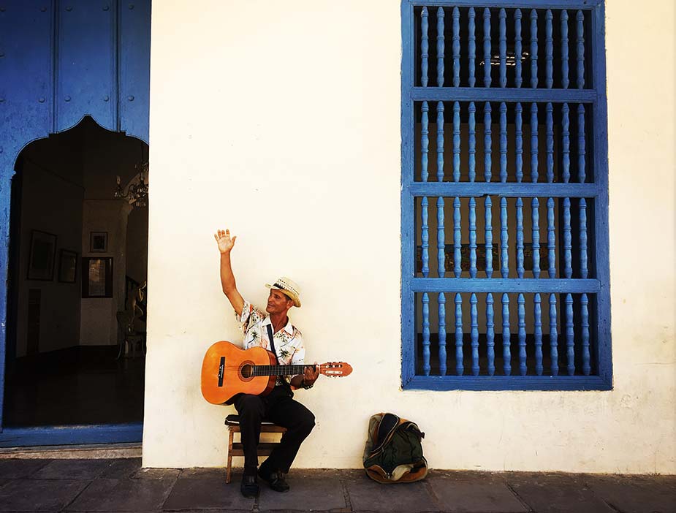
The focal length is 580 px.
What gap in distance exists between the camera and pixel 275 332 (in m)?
4.08

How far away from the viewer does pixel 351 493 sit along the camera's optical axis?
3830mm

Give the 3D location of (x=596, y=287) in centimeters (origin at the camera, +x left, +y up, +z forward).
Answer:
(-193, -23, 437)

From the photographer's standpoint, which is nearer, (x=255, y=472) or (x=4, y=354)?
(x=255, y=472)

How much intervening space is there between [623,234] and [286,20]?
301 cm

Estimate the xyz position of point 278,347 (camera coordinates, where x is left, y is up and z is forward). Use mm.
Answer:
(415, -630, 4051)

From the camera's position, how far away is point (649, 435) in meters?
4.29

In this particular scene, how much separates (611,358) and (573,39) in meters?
2.55

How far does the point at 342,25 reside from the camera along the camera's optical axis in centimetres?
444

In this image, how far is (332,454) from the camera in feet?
14.1

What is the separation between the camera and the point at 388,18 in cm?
445

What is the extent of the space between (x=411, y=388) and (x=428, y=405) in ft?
0.57

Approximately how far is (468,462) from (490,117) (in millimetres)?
2584

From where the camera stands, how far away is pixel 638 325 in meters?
4.35

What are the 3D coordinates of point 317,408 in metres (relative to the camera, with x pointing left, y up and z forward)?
(0.15, -1.12, 4.30)

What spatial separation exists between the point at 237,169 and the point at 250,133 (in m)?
0.29

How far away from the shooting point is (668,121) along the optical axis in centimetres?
443

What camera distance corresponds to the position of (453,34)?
4.40 m

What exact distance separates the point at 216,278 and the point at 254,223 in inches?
19.3
